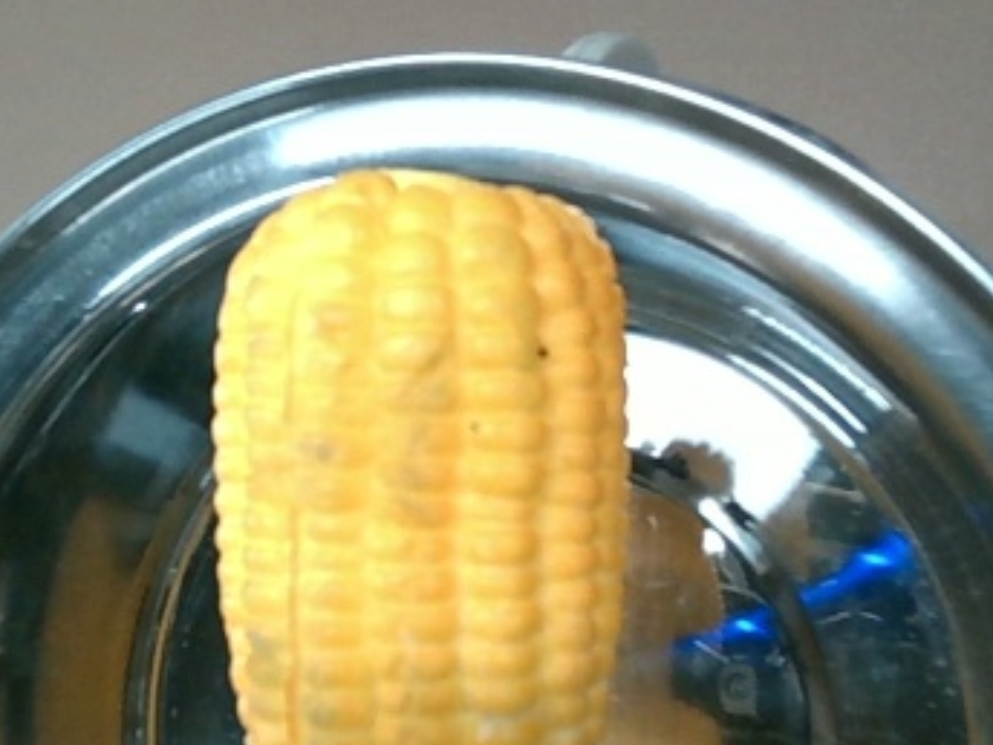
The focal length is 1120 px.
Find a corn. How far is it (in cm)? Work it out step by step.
Position in the image: (422, 469)
Opposite edges: (223, 609), (619, 609)
Span in the image = 619 - 223 = 396 px
Physical span: about 4.4 cm
Distance = focal length * physical span / span in the image = 1120 * 4.4 / 396 = 12.4 cm
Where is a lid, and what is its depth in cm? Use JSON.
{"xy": [928, 642], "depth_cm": 19.8}
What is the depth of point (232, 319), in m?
0.120
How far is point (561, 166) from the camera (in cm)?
17.8
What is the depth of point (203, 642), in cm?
23.9
